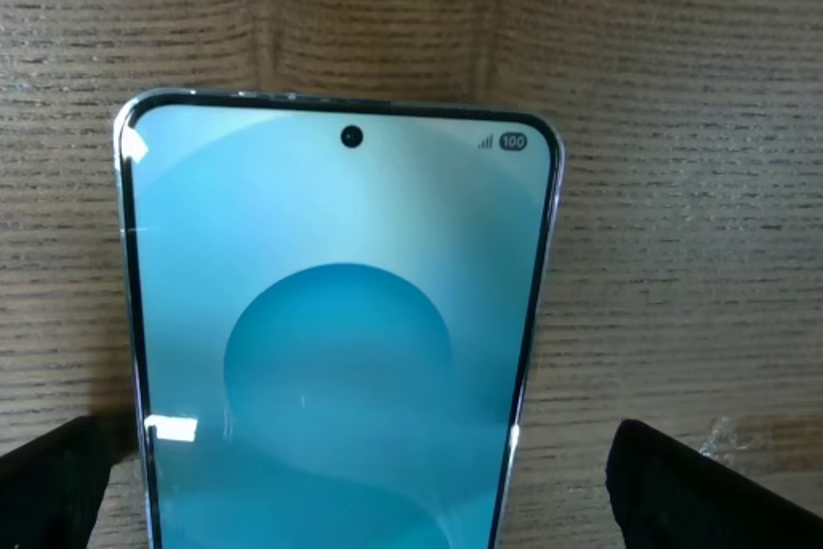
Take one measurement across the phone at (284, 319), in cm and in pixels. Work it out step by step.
Physical span ≈ 7.0 cm
Edges: (130, 319), (533, 319)
Span in pixels = 533 - 130 = 403 px
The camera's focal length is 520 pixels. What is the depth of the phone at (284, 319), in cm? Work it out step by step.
Distance from the camera = focal length · physical span / span in pixels = 520 · 7.0 / 403 = 9.0 cm
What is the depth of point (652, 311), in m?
0.108
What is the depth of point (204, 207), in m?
0.081
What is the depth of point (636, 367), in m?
0.112
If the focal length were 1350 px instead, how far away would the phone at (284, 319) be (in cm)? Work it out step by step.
Distance from the camera = focal length · physical span / span in pixels = 1350 · 7.0 / 403 = 23.4 cm
